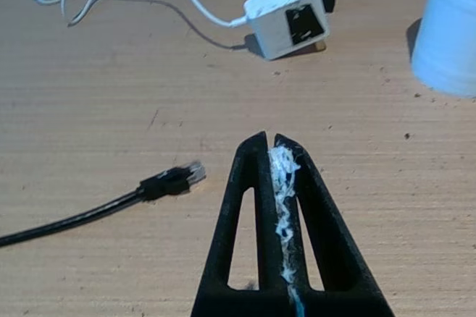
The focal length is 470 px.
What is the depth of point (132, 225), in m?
0.30
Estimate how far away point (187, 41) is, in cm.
43.0
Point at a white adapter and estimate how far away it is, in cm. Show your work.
Pixel: (285, 12)
Endpoints: (254, 32), (322, 3)
Span in pixels = sqrt((322 - 254)^2 + (32 - 3)^2) = 74 px
True span ≈ 5.9 cm
Depth = focal length * true span / span in pixels = 470 * 5.9 / 74 = 37.5 cm
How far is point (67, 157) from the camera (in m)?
0.34
